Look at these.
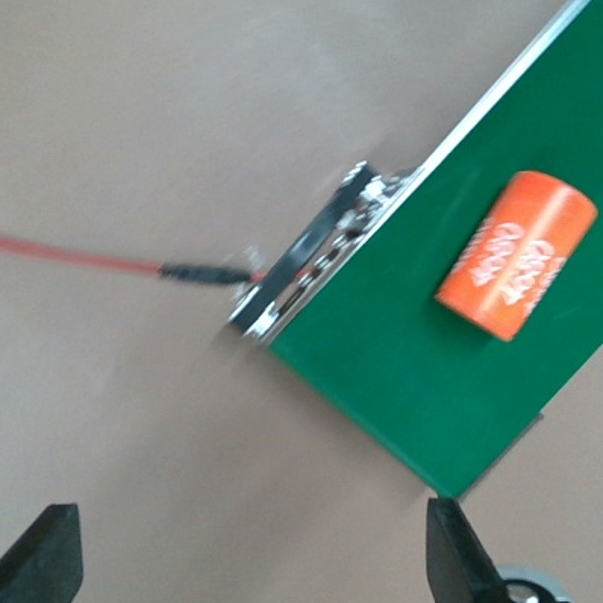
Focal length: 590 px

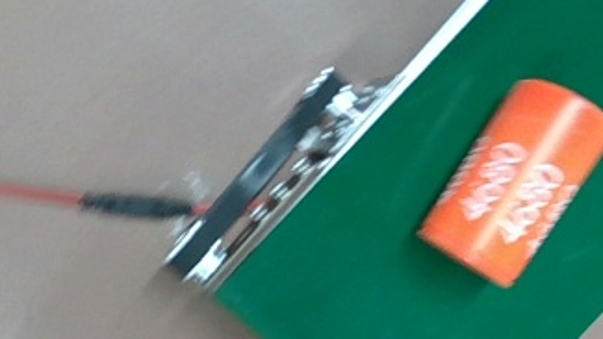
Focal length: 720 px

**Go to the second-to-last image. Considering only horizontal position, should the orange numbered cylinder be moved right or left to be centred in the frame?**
left

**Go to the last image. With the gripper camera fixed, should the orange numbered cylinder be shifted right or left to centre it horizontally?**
left

